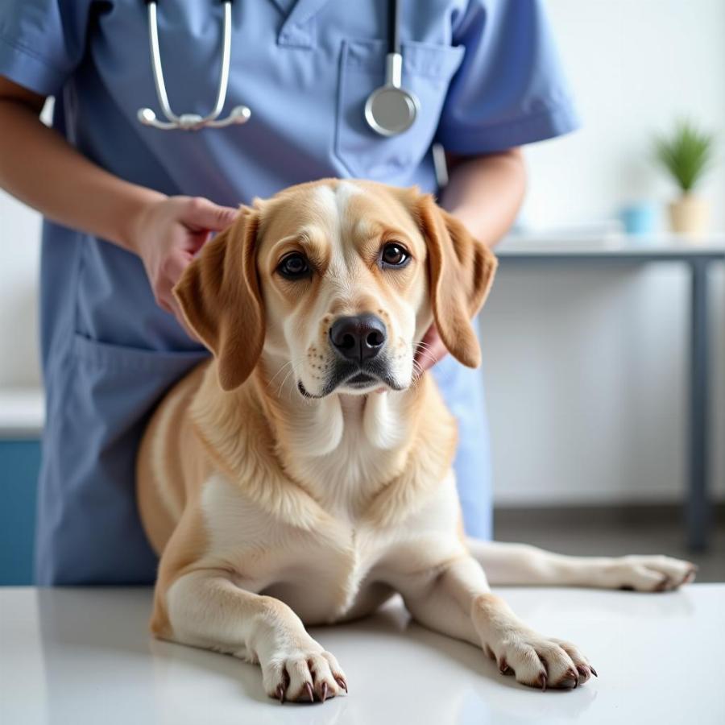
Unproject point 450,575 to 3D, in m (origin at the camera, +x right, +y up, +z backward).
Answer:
(0.09, -0.22, -1.02)

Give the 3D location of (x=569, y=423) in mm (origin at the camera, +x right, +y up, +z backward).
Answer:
(823, -241, -3967)

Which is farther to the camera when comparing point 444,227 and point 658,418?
point 658,418

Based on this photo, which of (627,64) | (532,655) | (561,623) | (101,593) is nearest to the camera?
(532,655)

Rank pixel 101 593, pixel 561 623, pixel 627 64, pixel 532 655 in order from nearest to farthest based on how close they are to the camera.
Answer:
pixel 532 655, pixel 561 623, pixel 101 593, pixel 627 64

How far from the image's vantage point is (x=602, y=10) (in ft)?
12.8

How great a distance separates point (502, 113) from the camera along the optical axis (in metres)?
1.28

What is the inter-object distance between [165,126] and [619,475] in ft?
10.6

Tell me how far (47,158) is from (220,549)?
1.70 ft

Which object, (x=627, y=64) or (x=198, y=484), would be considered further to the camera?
(x=627, y=64)

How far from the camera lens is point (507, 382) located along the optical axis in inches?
155

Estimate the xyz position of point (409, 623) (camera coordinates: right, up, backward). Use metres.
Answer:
(0.05, -0.27, -1.03)

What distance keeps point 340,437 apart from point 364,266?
0.59 ft

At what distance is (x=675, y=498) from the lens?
402cm

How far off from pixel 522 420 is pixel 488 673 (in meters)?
3.16

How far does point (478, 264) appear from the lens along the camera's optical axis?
1097 millimetres

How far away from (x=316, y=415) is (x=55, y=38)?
1.77 feet

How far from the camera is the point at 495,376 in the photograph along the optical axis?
394 centimetres

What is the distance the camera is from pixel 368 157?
1208mm

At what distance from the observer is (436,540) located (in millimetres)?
1026

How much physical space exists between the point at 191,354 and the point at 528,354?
9.29 feet

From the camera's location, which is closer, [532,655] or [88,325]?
[532,655]

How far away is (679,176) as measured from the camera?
3.82 metres
